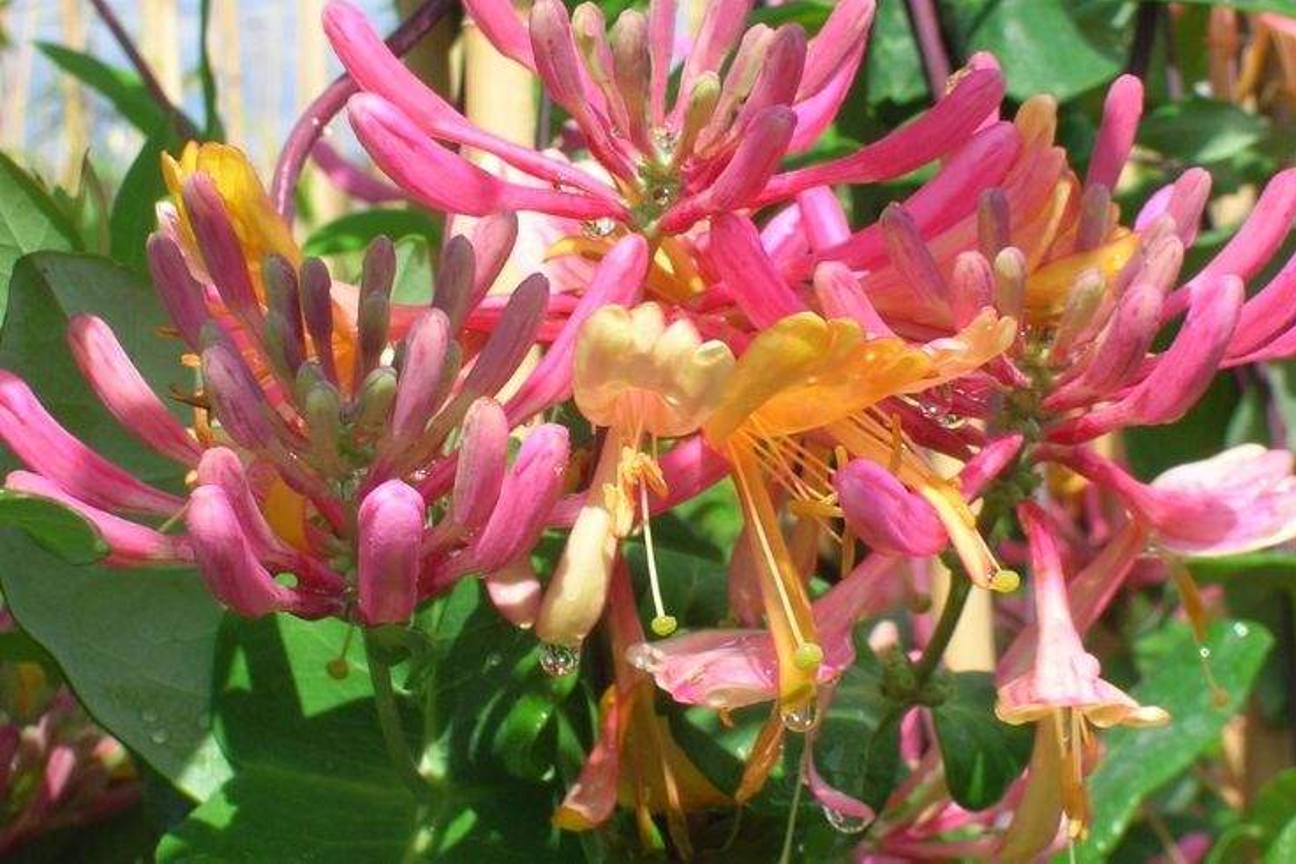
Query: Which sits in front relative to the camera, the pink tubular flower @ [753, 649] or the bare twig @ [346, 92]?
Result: pink tubular flower
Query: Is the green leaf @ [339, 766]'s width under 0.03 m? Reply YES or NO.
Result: NO
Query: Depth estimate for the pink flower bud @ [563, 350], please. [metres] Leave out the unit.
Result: 0.34
